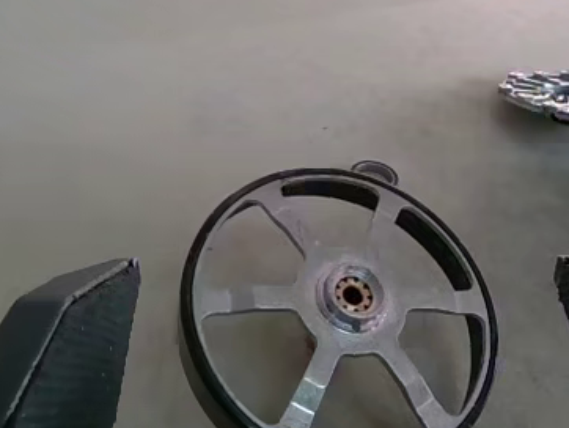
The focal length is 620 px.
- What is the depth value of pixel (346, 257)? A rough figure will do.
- 6 in or so.
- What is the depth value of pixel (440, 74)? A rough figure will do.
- 12 in or so.
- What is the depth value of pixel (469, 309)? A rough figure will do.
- 6 in or so.
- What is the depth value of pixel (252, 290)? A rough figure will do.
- 5 in or so.
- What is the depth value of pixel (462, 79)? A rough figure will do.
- 12 in or so.
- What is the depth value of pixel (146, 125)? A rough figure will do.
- 9 in or so.
